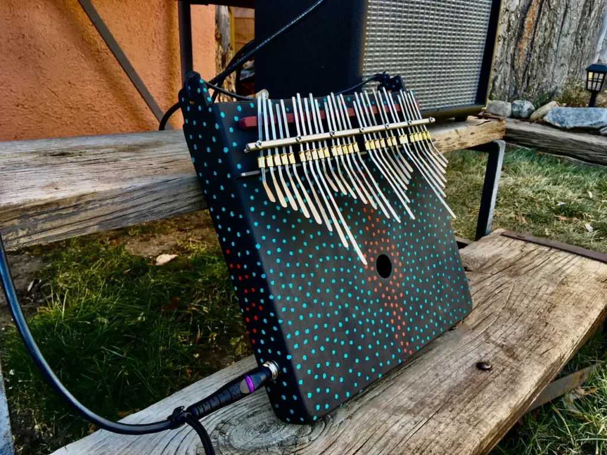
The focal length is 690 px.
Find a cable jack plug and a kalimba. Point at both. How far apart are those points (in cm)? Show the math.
Cable jack plug: at (234, 390), depth ≈ 51.2 cm
Kalimba: at (329, 233), depth ≈ 56.3 cm
Difference in the image plane ≈ 13.7 cm
Depth difference = 56.3 - 51.2 = 5.1 cm
Distance = sqrt(difference in the image plane^2 + depth difference^2) = sqrt(13.7^2 + 5.1^2) = 14.6 cm
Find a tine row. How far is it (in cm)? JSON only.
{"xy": [347, 155], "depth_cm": 56.2}
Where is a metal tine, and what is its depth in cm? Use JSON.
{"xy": [336, 208], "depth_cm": 54.1}
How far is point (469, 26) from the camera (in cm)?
81.8
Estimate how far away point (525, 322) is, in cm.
69.2
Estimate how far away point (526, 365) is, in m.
0.619
